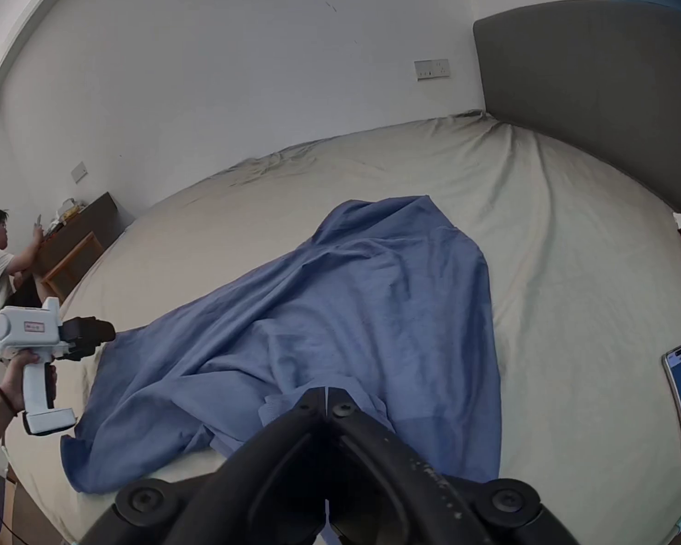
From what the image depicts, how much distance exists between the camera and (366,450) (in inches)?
2.53

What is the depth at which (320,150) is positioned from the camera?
0.984 meters

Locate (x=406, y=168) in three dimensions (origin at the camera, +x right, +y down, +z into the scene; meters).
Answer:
(0.169, -0.264, 0.618)

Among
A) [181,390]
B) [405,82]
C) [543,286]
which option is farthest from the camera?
[405,82]

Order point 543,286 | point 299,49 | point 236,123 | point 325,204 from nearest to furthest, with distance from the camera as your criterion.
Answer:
point 543,286
point 325,204
point 299,49
point 236,123

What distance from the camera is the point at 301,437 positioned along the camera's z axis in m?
0.071

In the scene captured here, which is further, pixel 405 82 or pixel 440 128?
pixel 405 82

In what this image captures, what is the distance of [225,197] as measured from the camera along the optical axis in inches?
33.16

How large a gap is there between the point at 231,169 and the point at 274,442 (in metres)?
1.377

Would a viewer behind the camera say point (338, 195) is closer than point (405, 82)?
Yes

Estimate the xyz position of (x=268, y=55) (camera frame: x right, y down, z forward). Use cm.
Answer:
(-32.0, -99.7, 89.4)

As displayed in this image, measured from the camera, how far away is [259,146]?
1.177 m

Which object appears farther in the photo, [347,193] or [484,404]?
[347,193]

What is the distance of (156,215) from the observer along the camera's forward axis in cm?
102.3

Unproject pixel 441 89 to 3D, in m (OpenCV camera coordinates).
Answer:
(0.499, -0.895, 1.016)

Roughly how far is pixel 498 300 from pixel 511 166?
17.24 inches

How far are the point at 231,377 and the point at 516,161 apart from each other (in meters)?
0.732

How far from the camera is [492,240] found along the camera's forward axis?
33.6 centimetres

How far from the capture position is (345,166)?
74.0 cm

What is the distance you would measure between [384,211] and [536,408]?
0.346m

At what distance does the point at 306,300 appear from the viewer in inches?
12.56

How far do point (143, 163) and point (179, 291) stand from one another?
126.5 cm

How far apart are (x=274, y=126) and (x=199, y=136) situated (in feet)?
1.335
